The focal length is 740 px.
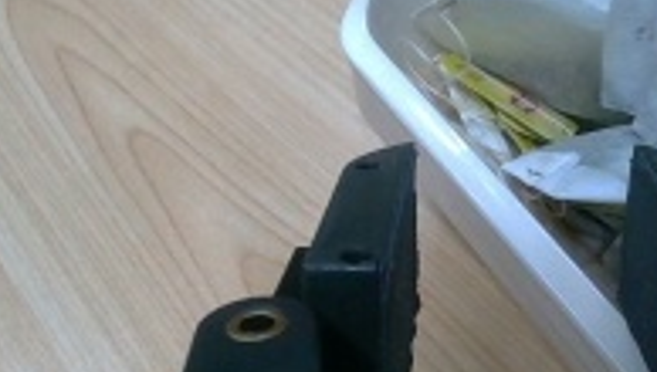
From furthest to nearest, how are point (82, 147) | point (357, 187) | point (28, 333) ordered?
1. point (82, 147)
2. point (28, 333)
3. point (357, 187)

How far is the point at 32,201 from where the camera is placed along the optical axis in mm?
214

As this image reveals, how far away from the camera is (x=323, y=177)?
204 mm

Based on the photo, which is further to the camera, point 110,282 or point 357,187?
point 110,282

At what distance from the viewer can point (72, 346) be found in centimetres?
18.4

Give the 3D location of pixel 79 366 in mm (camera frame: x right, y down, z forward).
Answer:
(-56, 41, 180)

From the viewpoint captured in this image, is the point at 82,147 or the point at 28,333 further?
the point at 82,147

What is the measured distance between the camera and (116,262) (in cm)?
19.7

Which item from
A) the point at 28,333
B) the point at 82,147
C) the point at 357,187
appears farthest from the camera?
the point at 82,147

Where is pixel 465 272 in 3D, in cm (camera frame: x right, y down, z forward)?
(3.4, 2.1, 17.7)

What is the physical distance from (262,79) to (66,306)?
0.281 ft

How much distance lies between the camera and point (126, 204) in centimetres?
20.8

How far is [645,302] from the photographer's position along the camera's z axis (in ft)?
0.290

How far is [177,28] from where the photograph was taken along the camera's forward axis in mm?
252

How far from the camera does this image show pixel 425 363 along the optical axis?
16.5 centimetres

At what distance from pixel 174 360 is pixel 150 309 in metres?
0.016

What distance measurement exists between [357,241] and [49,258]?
14.4 cm

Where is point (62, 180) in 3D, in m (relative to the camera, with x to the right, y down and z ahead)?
(-0.072, -0.002, 0.217)

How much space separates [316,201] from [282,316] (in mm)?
128

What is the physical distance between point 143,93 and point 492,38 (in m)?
0.112

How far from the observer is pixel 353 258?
0.075m
